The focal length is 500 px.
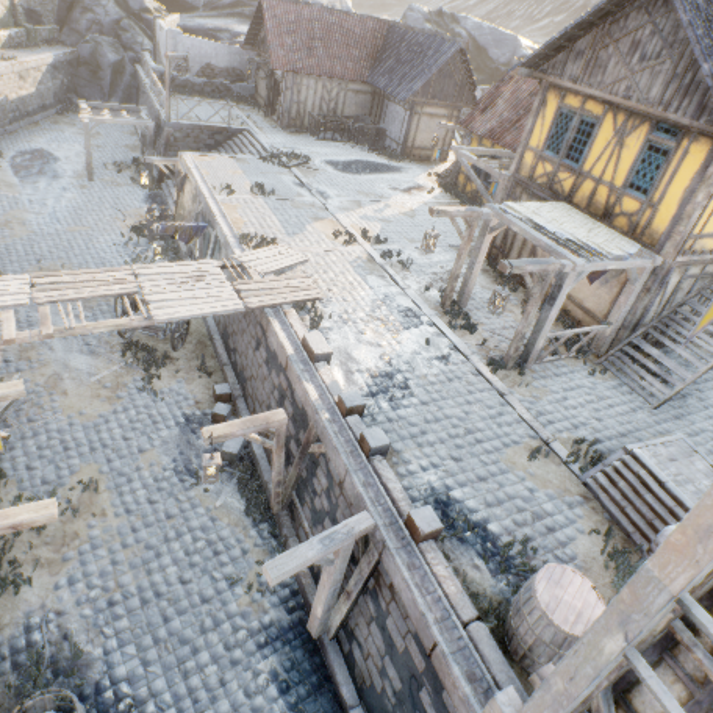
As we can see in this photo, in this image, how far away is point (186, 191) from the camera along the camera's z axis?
65.5 feet

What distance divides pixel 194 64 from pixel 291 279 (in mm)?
22794

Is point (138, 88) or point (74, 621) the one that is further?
point (138, 88)

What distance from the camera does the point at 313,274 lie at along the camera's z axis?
14110 millimetres

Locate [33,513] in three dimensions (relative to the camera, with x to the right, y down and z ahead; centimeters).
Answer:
(-442, 210, 716)

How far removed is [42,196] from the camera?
21.6 metres

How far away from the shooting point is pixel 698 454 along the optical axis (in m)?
9.97

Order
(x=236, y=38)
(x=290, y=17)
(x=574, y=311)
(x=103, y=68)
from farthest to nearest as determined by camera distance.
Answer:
(x=236, y=38), (x=103, y=68), (x=290, y=17), (x=574, y=311)

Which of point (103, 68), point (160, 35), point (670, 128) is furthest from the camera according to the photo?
point (103, 68)

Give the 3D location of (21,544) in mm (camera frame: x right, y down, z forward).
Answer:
(-6507, 3585, 10232)

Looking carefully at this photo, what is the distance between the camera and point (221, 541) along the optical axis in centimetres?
1109

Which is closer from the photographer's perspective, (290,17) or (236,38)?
(290,17)

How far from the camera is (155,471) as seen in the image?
12.1m

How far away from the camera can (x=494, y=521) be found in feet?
28.7

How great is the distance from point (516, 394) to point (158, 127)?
23.8 meters

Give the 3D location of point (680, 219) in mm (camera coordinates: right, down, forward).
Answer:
(7657, -3261, 11466)

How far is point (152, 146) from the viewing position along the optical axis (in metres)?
23.8

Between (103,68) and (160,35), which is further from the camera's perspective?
(103,68)

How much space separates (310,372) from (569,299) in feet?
27.7

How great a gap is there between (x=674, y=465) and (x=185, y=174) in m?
18.4

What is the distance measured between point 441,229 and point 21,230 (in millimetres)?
16325

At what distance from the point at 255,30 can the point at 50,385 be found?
2338cm

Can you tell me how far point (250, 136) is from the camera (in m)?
24.3
